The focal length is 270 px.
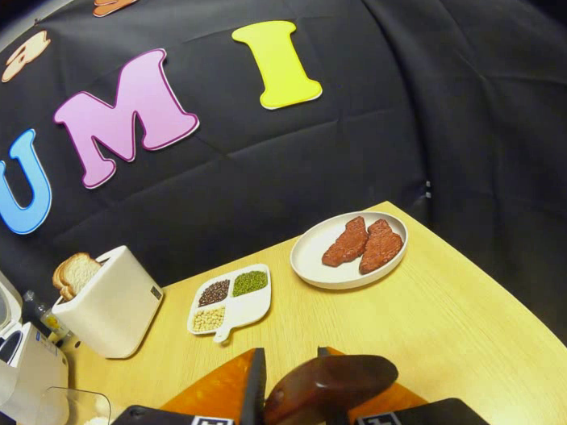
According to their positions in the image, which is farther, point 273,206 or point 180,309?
point 273,206

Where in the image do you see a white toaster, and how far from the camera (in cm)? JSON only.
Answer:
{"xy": [109, 313], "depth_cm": 34.2}

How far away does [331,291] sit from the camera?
13.82 inches

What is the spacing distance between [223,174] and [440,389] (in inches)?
24.06

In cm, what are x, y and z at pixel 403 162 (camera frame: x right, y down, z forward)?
(34.8, -17.3, 68.8)

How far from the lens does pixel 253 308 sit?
0.364m

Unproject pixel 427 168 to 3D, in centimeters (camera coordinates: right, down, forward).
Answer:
(44.3, -16.7, 70.8)

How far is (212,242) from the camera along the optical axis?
0.649 metres

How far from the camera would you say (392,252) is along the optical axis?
343 millimetres

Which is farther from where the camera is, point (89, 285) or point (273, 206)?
point (273, 206)

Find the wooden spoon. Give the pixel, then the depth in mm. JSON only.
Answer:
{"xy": [326, 389], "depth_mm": 55}

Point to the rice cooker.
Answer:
(11,368)

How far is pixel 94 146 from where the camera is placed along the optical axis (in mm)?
510

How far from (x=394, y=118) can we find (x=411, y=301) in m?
0.590

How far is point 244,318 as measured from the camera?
0.349m

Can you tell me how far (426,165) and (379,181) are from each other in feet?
0.615

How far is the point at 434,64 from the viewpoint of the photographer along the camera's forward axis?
0.493 meters

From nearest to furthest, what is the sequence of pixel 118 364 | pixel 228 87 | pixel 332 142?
pixel 118 364, pixel 228 87, pixel 332 142

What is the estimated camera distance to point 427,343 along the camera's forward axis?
20.4 cm

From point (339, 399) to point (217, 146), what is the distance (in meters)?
0.606

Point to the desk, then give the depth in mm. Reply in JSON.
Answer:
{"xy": [455, 329], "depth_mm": 203}
